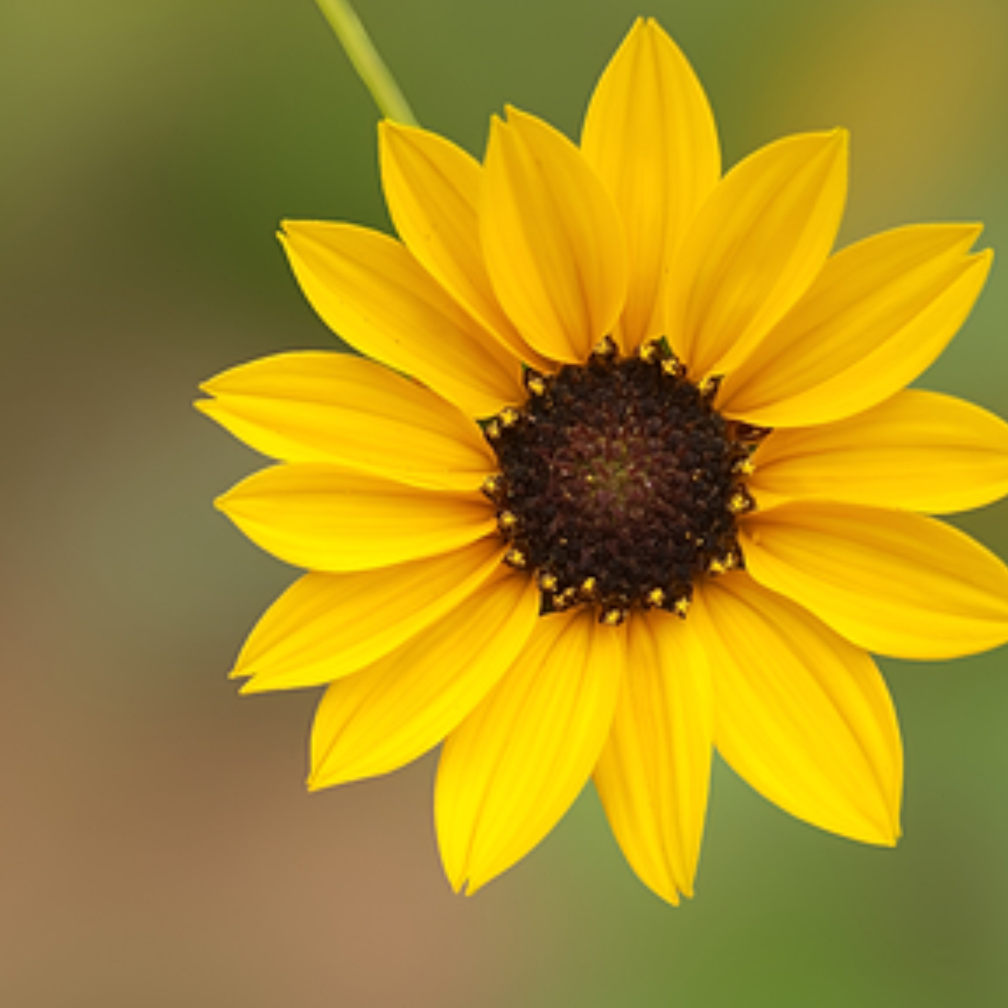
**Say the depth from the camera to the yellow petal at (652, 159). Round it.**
around 15 cm

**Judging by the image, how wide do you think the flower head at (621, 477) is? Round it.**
around 6 cm

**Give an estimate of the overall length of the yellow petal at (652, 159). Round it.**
around 2 cm

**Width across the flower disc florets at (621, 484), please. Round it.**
around 2 cm

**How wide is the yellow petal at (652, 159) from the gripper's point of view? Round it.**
around 1 cm

